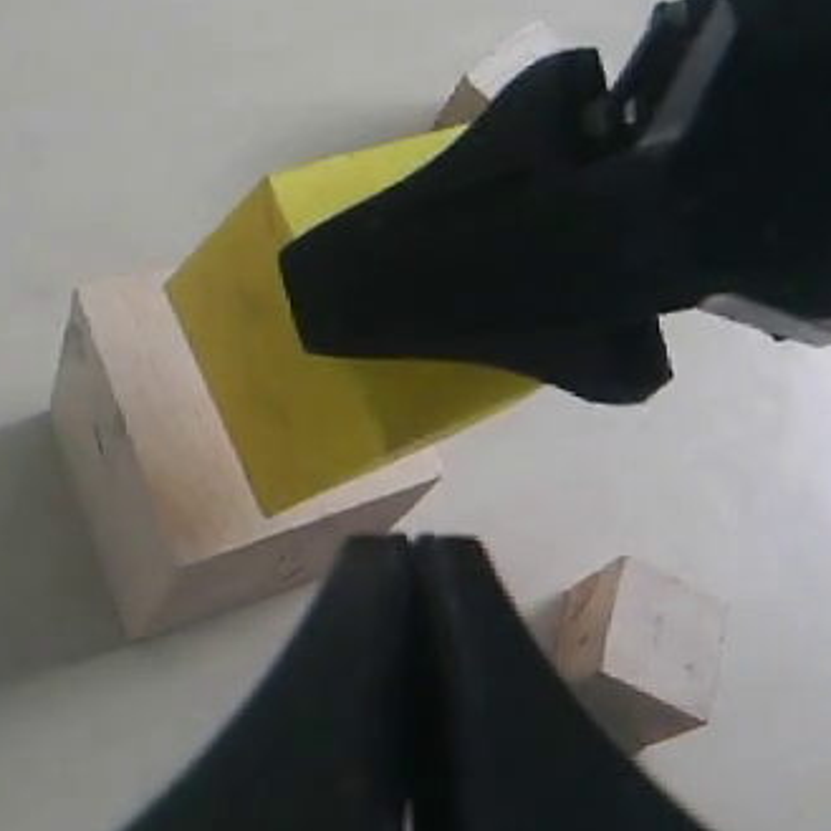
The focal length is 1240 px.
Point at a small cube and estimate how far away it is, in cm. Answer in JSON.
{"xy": [642, 637], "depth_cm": 38.2}
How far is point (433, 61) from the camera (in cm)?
52.6
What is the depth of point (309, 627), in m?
0.095
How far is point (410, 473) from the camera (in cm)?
33.7
